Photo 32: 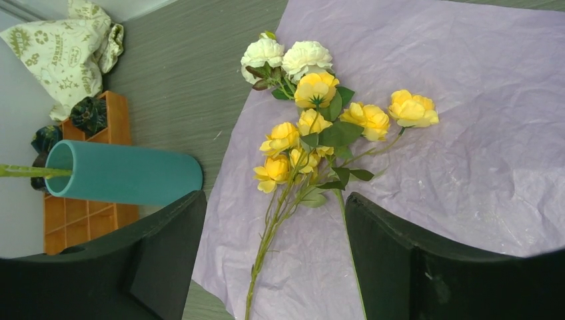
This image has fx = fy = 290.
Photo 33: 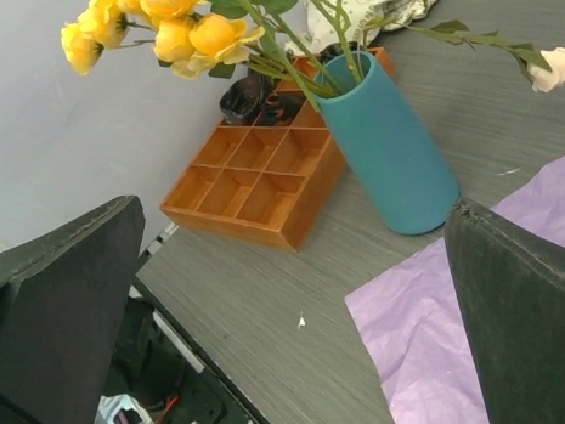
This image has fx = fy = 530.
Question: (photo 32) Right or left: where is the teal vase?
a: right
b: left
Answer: b

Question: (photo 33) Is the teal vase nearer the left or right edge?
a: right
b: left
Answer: a

